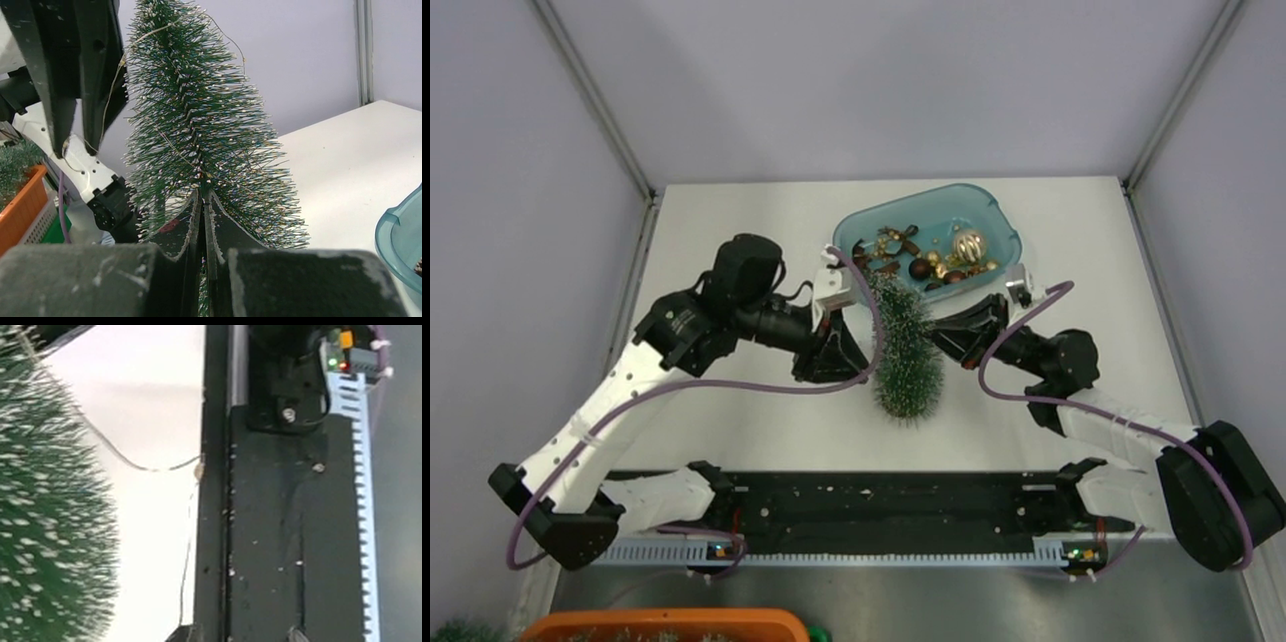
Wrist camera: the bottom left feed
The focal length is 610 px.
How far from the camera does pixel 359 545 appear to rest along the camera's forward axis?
510 millimetres

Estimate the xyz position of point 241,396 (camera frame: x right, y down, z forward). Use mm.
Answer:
(27, -74, 541)

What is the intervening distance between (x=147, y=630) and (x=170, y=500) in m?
0.108

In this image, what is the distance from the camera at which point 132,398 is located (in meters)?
0.521

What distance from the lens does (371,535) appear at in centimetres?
52.0

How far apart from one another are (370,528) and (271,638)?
0.137m

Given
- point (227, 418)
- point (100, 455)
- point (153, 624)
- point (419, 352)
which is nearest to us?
point (153, 624)

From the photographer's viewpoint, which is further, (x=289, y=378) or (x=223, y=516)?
(x=289, y=378)

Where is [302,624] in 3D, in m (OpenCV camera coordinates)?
(0.073, 0.112, 0.472)

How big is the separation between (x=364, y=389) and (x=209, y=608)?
0.264 meters

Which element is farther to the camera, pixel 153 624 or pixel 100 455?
pixel 100 455

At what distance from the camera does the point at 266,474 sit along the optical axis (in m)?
0.517

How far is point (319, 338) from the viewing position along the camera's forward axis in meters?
0.528

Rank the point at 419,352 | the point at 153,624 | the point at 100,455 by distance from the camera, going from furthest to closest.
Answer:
the point at 419,352, the point at 100,455, the point at 153,624

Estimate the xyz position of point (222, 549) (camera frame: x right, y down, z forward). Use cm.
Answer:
(0.9, 5.4, 48.6)

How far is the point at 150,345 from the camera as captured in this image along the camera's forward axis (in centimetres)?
54.7

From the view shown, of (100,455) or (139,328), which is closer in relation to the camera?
(100,455)

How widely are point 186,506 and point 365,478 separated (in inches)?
6.56

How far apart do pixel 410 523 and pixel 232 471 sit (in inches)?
6.63

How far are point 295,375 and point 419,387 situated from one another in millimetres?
138

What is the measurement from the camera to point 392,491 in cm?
54.5

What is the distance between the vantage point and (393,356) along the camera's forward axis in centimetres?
60.9

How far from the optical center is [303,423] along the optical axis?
21.06 inches
